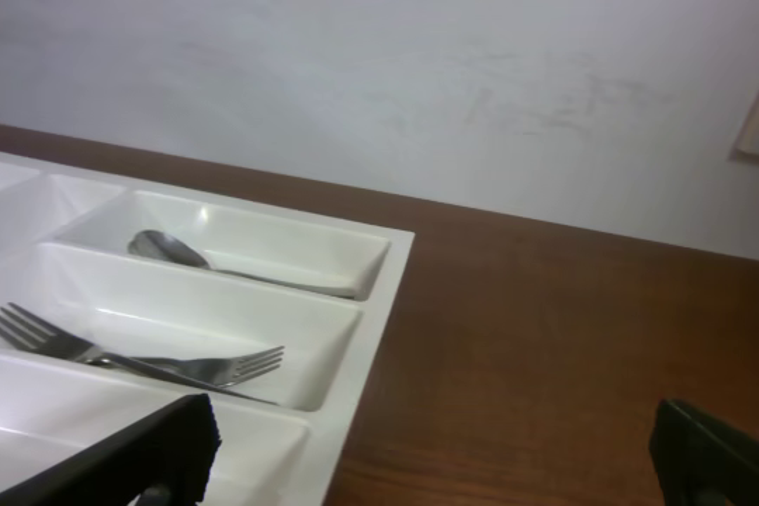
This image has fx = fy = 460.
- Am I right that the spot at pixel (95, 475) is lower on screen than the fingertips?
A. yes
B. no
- A
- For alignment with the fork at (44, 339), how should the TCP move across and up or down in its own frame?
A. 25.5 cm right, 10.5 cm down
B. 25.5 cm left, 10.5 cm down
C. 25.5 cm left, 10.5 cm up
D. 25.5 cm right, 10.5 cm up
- B
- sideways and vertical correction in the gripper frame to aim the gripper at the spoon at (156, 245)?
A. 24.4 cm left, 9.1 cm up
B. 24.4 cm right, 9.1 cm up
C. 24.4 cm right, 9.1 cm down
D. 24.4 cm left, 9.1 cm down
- D
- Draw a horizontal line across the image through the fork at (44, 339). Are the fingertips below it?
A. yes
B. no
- A
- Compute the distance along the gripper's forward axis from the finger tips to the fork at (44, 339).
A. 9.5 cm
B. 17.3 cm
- B
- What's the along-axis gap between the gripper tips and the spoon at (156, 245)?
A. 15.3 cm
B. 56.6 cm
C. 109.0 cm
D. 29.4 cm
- D
